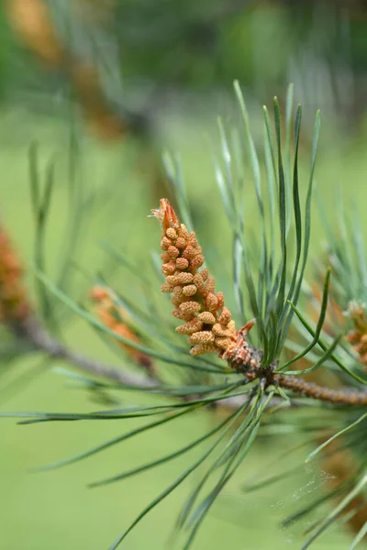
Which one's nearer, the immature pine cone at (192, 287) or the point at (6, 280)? the immature pine cone at (192, 287)
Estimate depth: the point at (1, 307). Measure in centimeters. 32.4 centimeters
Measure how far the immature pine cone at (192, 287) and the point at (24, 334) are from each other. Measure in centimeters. 11.8 centimeters
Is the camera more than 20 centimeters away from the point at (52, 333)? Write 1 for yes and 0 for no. 1
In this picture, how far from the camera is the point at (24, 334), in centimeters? 32.7 centimeters
